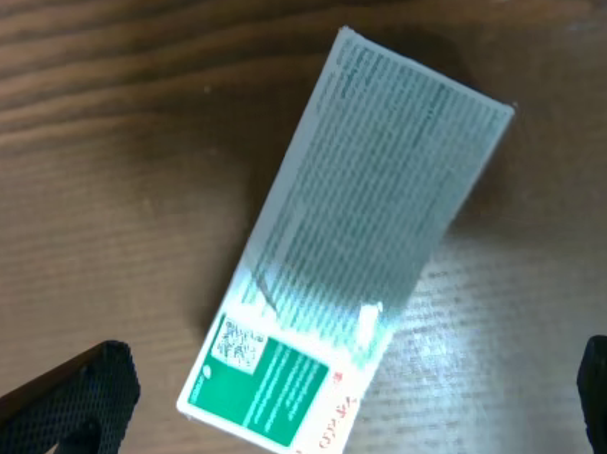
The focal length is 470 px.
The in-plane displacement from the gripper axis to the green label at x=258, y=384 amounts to 0.025 meters left and 0.037 meters down.
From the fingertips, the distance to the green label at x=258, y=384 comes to 0.052 meters.
